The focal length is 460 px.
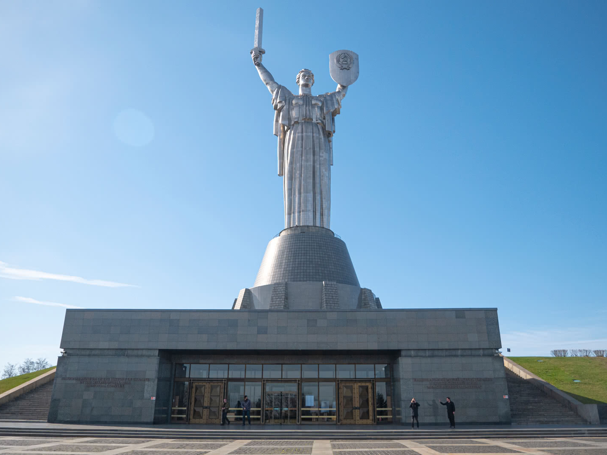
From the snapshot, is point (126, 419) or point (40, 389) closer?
point (126, 419)

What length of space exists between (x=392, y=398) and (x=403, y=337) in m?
3.15

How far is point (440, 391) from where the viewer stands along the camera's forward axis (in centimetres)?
2191

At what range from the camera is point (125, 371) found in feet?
75.3

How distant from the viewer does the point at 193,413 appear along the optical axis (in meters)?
23.3

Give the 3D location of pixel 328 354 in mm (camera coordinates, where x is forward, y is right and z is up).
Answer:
(23839, 1327, -6592)

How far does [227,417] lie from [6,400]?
13.3 metres

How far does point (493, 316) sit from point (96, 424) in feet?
64.7

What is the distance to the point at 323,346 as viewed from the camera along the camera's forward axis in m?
23.0

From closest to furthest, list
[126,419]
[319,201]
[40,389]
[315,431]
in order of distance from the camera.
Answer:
[315,431] < [126,419] < [40,389] < [319,201]

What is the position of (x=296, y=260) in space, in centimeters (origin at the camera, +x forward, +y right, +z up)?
(3102, -49, -220)

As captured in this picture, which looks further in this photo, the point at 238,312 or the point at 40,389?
the point at 40,389

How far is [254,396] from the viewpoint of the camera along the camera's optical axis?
2319cm

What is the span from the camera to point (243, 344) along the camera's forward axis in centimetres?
2323

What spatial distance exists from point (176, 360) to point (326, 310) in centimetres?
840

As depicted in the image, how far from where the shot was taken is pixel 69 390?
22801 millimetres

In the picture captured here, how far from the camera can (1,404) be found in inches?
1004

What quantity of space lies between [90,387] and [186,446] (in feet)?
37.1

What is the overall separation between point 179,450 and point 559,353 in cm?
4818

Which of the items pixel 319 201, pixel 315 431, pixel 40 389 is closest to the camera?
pixel 315 431

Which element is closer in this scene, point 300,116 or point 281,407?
point 281,407

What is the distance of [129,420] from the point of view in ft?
72.4

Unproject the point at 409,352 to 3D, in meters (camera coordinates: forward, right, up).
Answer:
(22.73, 5.28, -6.20)
